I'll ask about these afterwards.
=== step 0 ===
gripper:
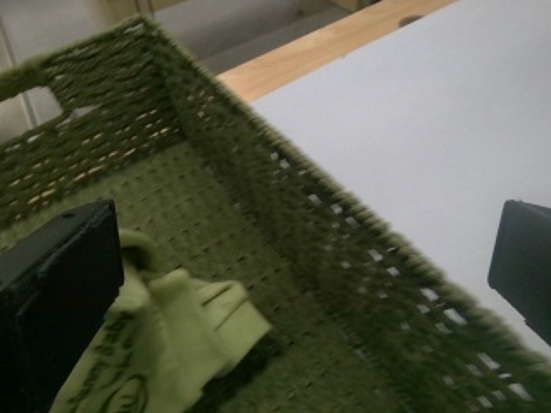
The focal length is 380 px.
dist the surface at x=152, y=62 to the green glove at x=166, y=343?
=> about 9.2 in
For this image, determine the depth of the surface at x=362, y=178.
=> about 12.8 in
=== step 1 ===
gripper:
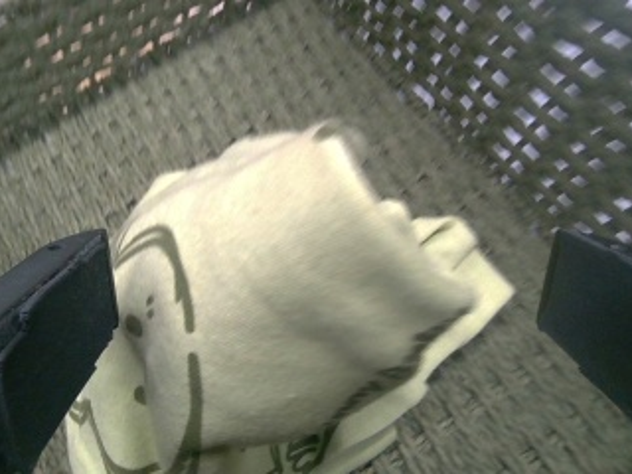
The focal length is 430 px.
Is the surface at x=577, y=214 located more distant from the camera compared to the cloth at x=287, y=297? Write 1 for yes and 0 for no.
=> 1
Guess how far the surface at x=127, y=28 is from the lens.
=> about 9.2 in
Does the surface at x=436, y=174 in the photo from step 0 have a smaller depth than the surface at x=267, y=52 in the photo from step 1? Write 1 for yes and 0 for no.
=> 0
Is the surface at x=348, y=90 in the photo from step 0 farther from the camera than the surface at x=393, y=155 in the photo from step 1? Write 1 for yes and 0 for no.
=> 1
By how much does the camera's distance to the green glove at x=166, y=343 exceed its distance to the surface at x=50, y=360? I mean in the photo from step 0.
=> about 5.0 in
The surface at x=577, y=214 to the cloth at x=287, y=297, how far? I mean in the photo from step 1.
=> about 6.2 in
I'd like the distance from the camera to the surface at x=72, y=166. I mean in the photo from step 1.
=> about 9.1 in
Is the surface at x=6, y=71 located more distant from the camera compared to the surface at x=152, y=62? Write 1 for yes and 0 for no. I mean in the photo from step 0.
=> 0
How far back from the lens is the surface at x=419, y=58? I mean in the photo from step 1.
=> about 8.5 in
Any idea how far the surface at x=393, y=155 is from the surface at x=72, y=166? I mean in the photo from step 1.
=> about 7.0 in
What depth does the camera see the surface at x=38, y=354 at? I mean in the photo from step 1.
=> about 2.4 in
